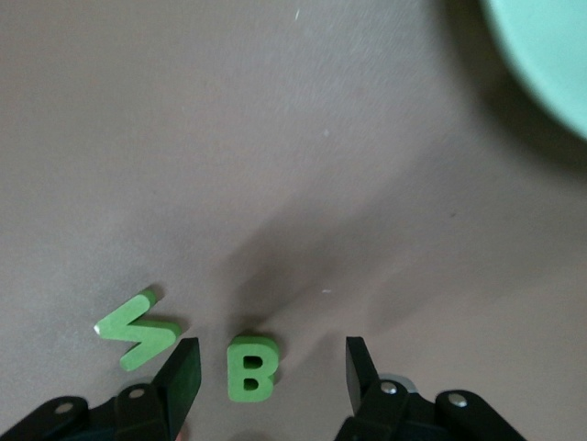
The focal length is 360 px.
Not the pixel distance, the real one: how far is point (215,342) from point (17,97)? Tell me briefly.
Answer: Around 146 mm, point to point.
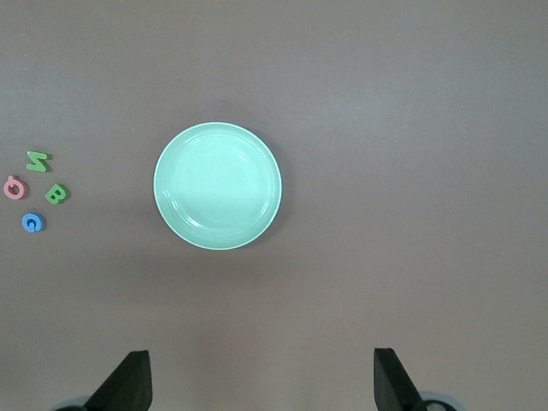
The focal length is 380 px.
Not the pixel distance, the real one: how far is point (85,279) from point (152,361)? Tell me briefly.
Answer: Around 185 mm, point to point.
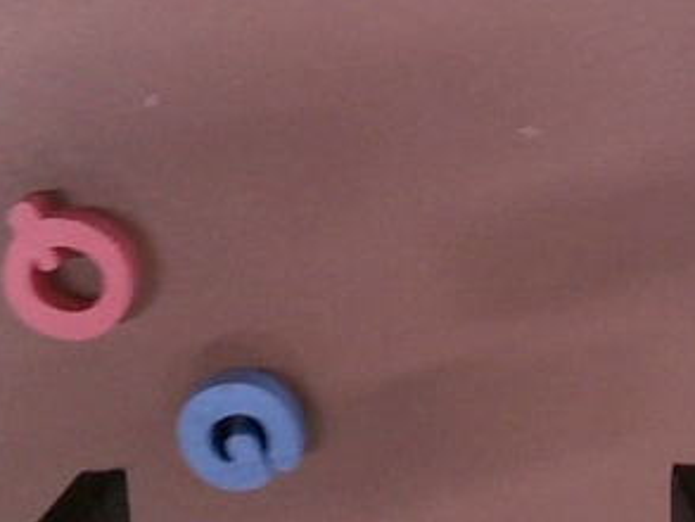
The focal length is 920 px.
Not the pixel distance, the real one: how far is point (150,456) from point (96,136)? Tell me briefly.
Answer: Around 90 mm, point to point.
